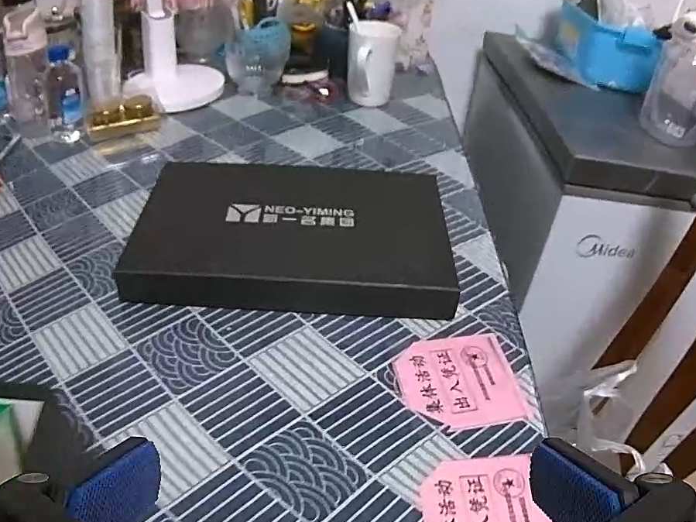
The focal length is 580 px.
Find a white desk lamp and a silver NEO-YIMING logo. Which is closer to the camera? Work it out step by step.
White desk lamp: at (181, 87), depth ~ 86.1 cm
Silver NEO-YIMING logo: at (238, 214), depth ~ 57.7 cm
Depths: 57.7 < 86.1
Answer: silver NEO-YIMING logo
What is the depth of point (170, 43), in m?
0.844
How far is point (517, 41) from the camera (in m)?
1.020
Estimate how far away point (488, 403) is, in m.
0.474
